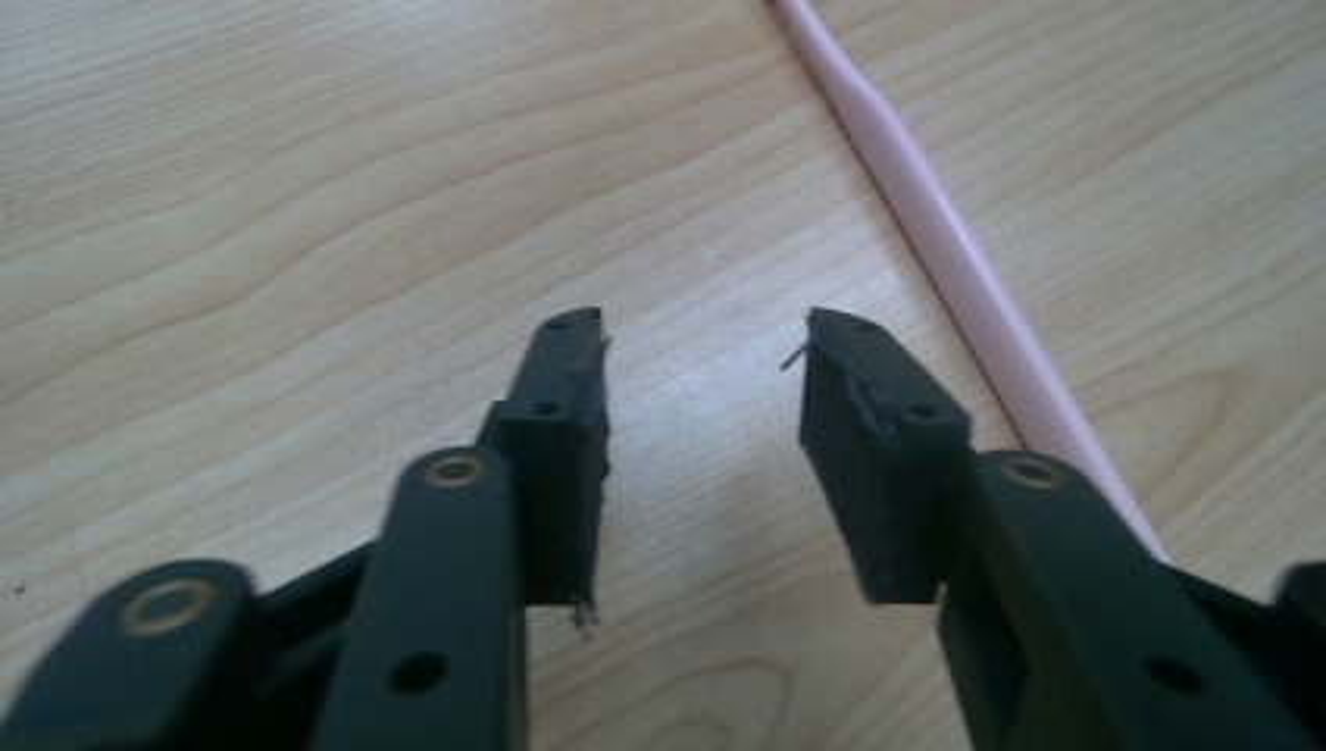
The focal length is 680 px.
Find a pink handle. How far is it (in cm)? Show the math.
Location: (1030, 383)
Edge pixels: (944, 296), (992, 267)
Apparent size = sqrt((992 - 944)**2 + (296 - 267)**2) = 56 px
Real size ~ 1.2 cm
Depth = focal length * real size / apparent size = 680 * 1.2 / 56 = 14.6 cm
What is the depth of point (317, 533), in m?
0.119
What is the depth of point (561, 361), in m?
0.089
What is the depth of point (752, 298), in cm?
14.3
